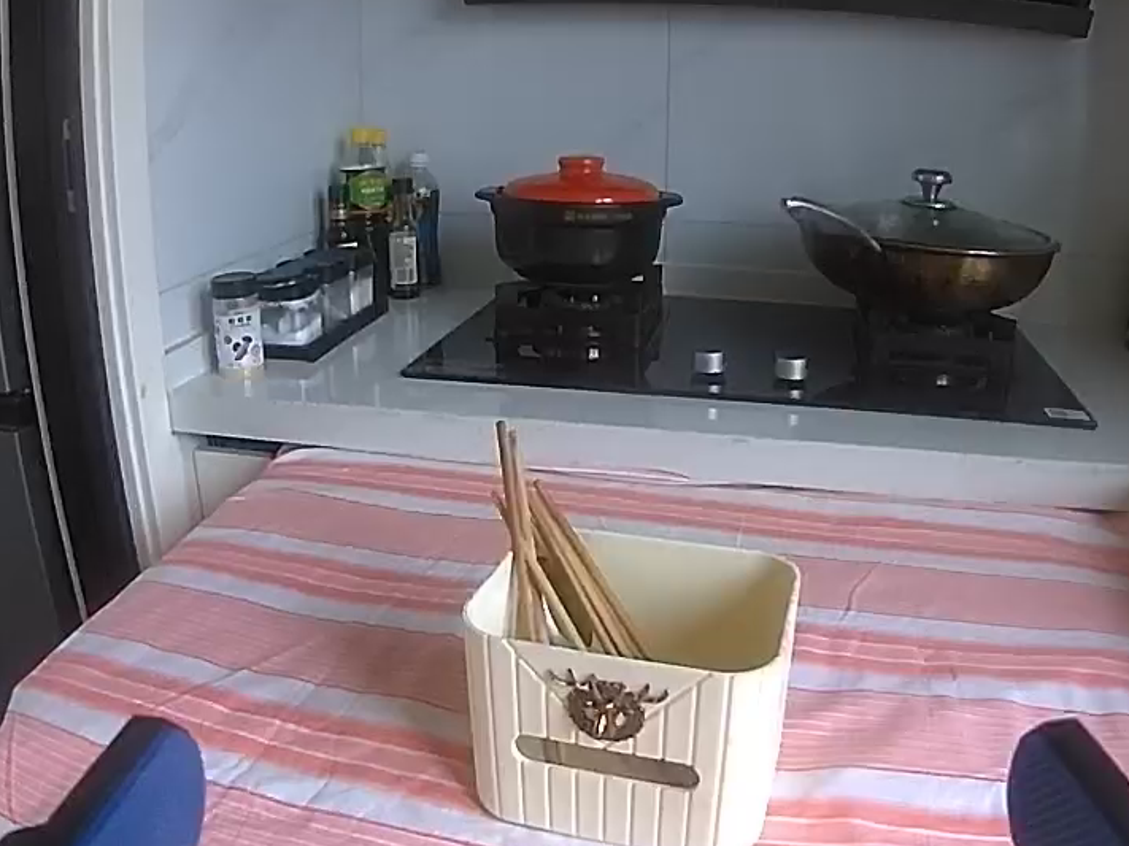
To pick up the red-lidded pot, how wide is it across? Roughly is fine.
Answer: 0.20m.
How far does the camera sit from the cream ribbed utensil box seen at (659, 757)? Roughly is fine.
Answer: 0.46m.
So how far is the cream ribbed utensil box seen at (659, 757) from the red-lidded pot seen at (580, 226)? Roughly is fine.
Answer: 0.77m.
